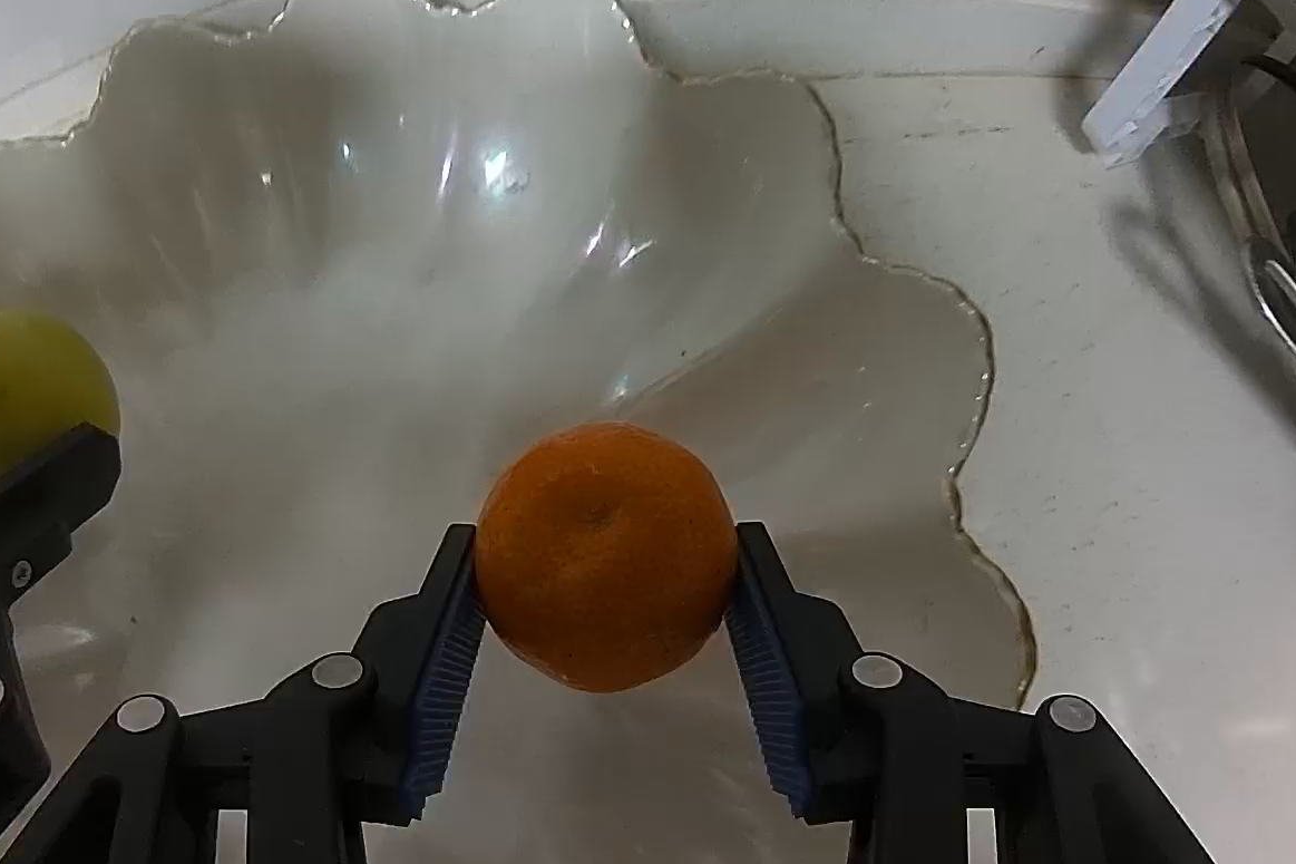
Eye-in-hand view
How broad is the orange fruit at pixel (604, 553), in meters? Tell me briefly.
Around 0.042 meters, I'd say.
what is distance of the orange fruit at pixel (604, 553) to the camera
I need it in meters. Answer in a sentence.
The camera is 0.096 meters from the orange fruit at pixel (604, 553).
